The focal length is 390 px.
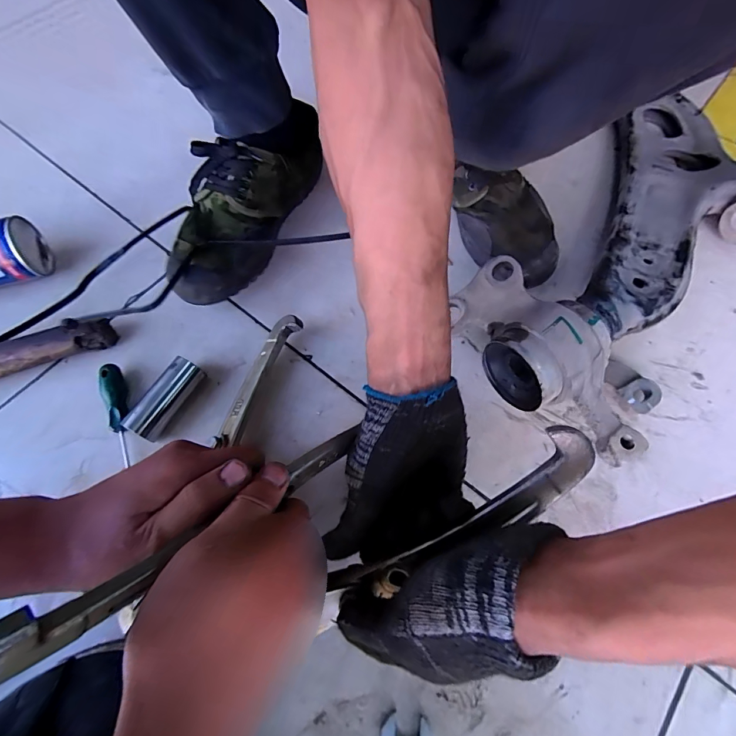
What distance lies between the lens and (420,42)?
0.253 metres

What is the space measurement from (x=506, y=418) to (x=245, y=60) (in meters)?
0.395

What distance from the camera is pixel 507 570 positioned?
7.17 inches

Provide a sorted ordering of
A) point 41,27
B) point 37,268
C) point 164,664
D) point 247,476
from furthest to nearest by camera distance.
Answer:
point 41,27
point 37,268
point 247,476
point 164,664

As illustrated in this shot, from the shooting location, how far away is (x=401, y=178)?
25.9 centimetres

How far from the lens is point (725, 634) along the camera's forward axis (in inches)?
5.27

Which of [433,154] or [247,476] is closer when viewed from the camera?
[247,476]

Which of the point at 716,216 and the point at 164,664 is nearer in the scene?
the point at 164,664

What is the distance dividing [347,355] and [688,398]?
34.4 centimetres

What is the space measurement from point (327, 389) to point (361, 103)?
0.805 ft

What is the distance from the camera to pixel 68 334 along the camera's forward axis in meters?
0.393

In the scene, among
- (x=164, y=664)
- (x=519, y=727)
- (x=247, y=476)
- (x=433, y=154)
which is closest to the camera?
(x=164, y=664)

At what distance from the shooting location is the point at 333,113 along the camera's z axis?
260 millimetres

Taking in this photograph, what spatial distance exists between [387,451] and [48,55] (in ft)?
2.717

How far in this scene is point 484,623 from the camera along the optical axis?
0.176m

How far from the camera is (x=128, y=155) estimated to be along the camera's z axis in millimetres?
537

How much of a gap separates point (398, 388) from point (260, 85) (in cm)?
30.6

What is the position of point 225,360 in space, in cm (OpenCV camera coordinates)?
(-15.1, -0.8, 41.8)

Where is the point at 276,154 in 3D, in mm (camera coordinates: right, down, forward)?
(-96, -223, 411)

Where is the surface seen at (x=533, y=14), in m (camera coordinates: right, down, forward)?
(0.100, -0.214, 0.238)

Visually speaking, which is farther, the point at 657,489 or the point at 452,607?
the point at 657,489

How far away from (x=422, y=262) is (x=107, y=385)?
32.4cm

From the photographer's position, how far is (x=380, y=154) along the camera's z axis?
10.06 inches
